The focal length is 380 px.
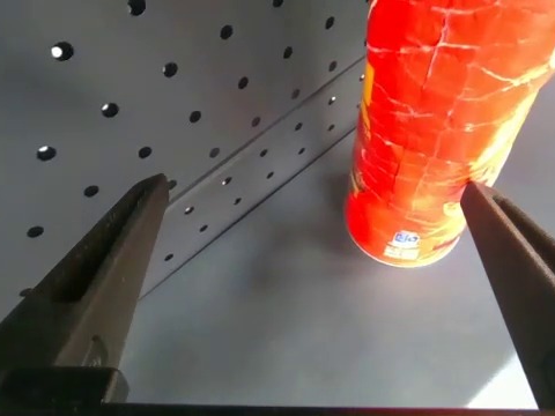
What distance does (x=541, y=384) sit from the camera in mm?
84

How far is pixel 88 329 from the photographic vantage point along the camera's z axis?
7.7 centimetres

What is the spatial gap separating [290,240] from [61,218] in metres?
0.119

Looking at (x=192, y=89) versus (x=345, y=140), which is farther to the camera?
(x=345, y=140)

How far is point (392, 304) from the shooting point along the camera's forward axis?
0.199 m

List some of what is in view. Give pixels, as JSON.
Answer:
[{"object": "back can", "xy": [435, 127]}]

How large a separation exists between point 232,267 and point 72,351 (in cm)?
14.4

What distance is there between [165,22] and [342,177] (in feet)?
0.477

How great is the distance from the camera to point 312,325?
0.198 meters

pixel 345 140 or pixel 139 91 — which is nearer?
pixel 139 91

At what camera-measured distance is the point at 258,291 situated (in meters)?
0.208

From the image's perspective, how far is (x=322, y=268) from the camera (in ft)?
0.692

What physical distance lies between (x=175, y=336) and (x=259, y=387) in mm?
52

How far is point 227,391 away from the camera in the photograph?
0.613ft

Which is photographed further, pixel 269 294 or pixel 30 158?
pixel 269 294

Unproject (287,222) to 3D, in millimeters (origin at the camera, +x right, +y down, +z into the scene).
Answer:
(6, 9, 225)

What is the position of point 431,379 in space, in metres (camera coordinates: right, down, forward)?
(0.074, 0.083, 0.178)

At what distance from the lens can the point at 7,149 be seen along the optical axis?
0.366 ft
